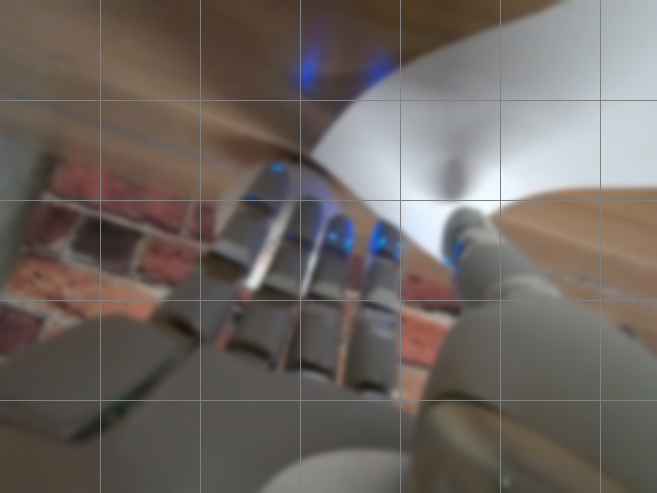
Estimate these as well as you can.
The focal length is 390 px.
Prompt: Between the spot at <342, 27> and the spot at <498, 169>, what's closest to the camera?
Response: the spot at <342, 27>

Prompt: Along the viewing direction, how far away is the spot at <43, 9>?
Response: 159 mm

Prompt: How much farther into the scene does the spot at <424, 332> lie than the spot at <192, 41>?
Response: 380 mm

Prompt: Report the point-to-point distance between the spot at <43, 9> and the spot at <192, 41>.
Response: 62 mm

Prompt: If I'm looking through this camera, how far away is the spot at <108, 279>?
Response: 562 mm

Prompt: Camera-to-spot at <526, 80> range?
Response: 98 mm

